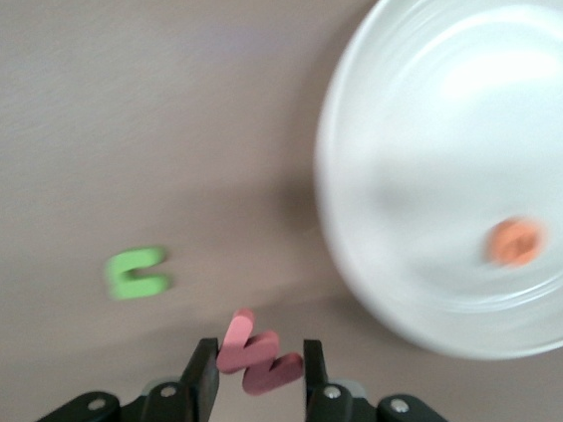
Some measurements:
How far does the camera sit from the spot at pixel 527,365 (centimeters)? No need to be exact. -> The depth is 22 centimeters.
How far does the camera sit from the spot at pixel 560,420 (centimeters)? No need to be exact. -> The depth is 23 centimeters.
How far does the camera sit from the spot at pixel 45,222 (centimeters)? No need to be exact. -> The depth is 18 centimeters.
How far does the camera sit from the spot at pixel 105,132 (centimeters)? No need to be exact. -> The depth is 18 centimeters.
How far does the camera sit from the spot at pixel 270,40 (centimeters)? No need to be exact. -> The depth is 18 centimeters.
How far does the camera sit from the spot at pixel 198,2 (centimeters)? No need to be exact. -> The depth is 17 centimeters.
